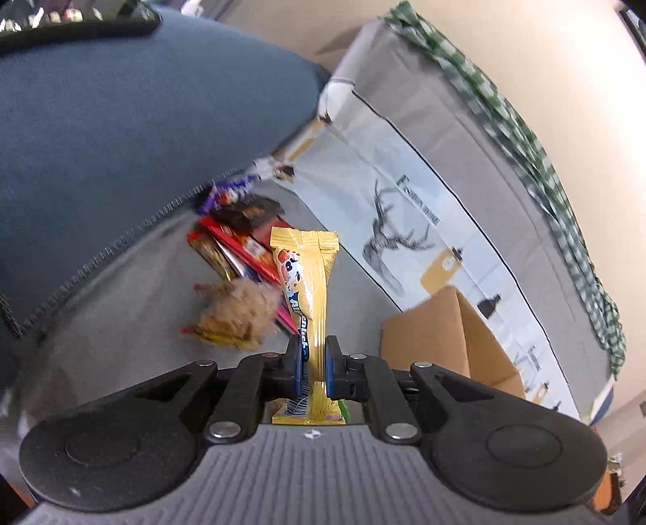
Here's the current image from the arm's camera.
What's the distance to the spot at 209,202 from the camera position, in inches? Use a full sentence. The spot at 209,202 lies at roughly 11.9 inches from the camera.
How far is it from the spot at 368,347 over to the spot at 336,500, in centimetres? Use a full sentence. The spot at 336,500 lies at a distance from the spot at 368,347 of about 37.5 centimetres.
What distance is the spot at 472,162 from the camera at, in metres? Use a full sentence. The spot at 472,162 is at a depth of 0.564 metres.
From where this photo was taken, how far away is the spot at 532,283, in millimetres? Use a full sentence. The camera sees the spot at 532,283 at a depth of 642 millimetres.
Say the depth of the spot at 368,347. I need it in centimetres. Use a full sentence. The spot at 368,347 appears at a camera distance of 40.4 centimetres.
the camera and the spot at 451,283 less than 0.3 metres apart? No
